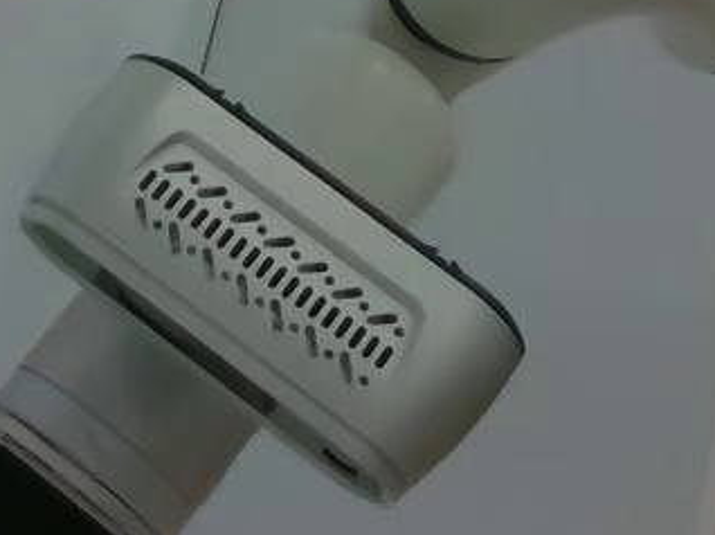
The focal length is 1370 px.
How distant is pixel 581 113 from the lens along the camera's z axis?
861 millimetres

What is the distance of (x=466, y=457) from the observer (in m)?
0.86

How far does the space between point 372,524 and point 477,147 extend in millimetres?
246

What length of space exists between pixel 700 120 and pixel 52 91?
384 mm

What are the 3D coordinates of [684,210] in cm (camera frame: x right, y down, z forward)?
(19.1, -3.5, 83.5)

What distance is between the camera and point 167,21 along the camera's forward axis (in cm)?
89.5

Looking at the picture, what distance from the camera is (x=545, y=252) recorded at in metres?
0.86

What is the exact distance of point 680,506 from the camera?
2.686 ft

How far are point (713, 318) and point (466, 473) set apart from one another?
0.17 meters

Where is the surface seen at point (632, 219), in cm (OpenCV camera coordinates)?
(16.3, -3.0, 84.4)

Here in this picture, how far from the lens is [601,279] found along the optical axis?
2.773ft

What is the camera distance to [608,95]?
0.86 metres

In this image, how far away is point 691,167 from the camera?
837 mm

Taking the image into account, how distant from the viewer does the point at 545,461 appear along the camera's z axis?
844 mm

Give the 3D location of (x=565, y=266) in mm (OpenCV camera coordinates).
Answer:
(125, -1, 853)
